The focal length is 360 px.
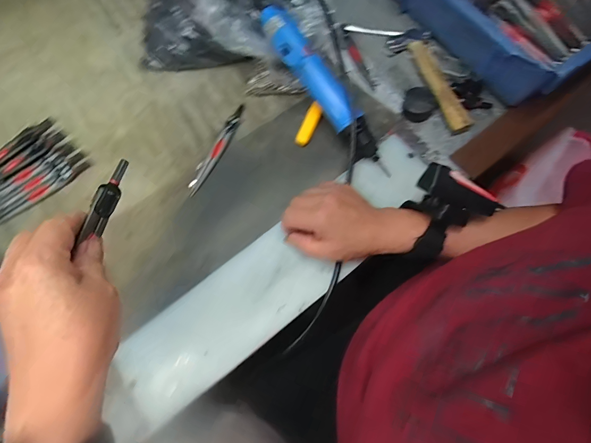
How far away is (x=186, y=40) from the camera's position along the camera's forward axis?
44.5 centimetres

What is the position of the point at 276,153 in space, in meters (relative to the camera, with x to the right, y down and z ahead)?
(-0.024, -0.085, 0.450)

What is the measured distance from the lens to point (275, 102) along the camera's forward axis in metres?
0.47

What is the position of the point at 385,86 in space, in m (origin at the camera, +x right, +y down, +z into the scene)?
(0.117, -0.176, 0.469)

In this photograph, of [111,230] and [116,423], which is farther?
[111,230]

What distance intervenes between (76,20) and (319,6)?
1.195ft

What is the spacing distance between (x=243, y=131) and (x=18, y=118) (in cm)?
30.1

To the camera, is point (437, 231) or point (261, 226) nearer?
point (437, 231)

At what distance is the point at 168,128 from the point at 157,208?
109 mm

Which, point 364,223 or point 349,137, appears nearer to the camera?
point 364,223

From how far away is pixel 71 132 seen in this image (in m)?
0.46

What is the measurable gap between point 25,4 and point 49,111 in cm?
19.4

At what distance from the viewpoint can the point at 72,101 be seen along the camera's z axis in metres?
0.48

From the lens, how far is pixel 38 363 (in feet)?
0.58

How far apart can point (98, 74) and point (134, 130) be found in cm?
11.3

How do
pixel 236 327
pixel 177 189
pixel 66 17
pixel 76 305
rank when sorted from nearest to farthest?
pixel 76 305 < pixel 236 327 < pixel 177 189 < pixel 66 17

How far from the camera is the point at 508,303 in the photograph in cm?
25.9

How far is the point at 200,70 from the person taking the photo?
0.48m

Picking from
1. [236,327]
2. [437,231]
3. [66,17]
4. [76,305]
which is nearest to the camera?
[76,305]

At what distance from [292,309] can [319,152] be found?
193 mm

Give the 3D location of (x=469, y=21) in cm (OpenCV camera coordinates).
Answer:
(19.8, -22.9, 41.0)

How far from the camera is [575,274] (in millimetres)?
222

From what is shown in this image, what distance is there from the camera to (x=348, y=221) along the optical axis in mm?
347
